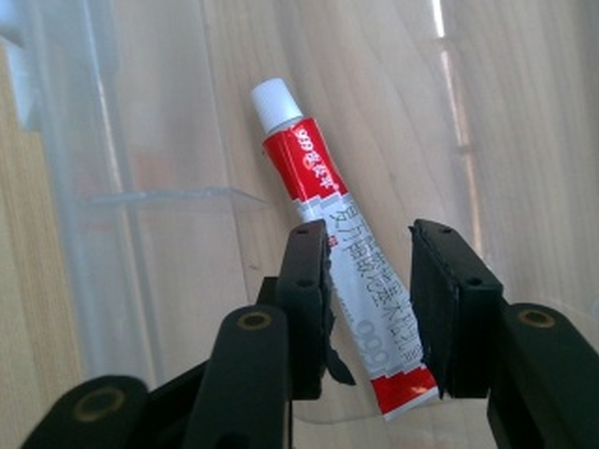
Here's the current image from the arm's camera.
Query: Compare the depth of the surface at (255, 285) and the red-and-white tube at (343, 253); which is closer to the camera?
Result: The red-and-white tube at (343, 253)
Query: Give me the range from the camera to the surface at (420, 159).
Result: Approximately 0.160m
Query: What's the depth of the surface at (124, 337) in this frame?
Result: Approximately 0.166m
Query: From where this photo was taken, how far away is the surface at (4, 128)?
Result: Approximately 0.166m
